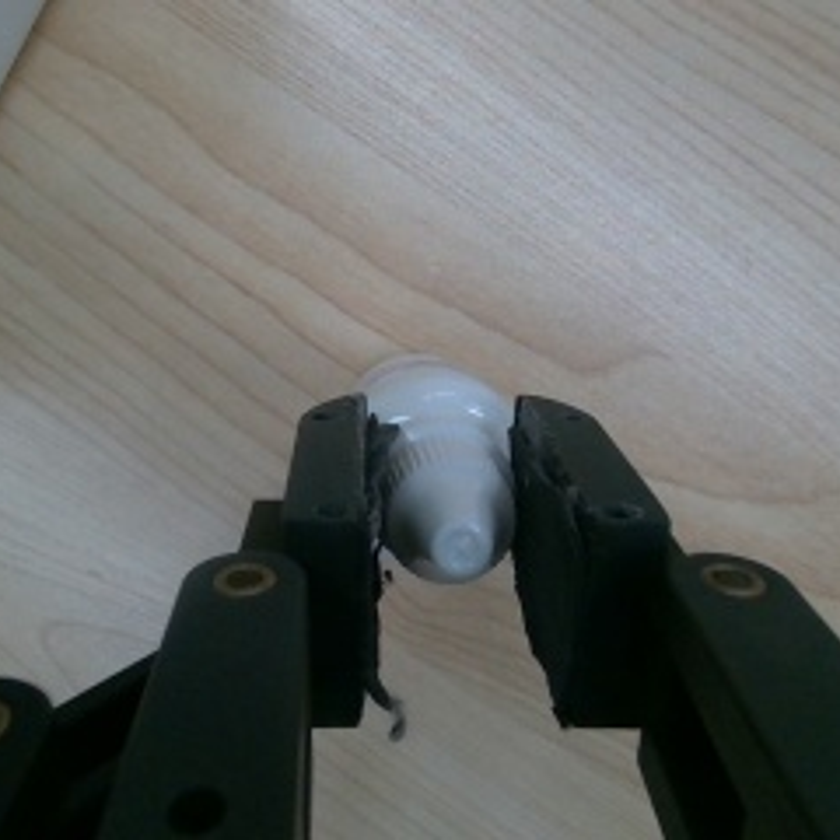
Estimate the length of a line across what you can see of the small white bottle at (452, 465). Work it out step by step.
Actual span ~ 1.6 cm
Endpoints: (388, 477), (509, 456)
Apparent span = sqrt((509 - 388)**2 + (477 - 456)**2) = 123 px
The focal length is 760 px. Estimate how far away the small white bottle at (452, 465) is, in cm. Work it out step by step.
Depth = focal length * actual span / apparent span = 760 * 1.6 / 123 = 9.9 cm
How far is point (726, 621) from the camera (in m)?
0.06
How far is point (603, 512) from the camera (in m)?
0.08
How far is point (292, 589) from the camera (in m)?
0.07
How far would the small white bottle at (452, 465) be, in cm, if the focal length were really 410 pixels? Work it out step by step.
Depth = focal length * actual span / apparent span = 410 * 1.6 / 123 = 5.3 cm
